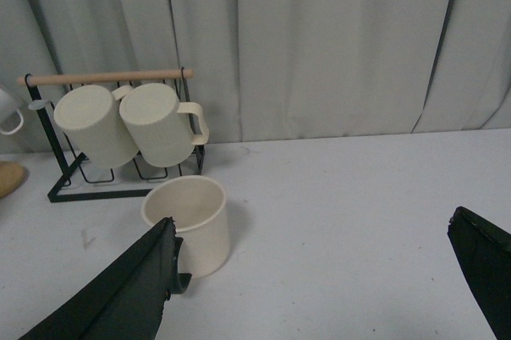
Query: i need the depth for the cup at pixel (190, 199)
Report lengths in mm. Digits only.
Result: 430
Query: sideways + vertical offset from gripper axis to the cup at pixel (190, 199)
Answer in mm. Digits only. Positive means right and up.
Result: [-111, -207]
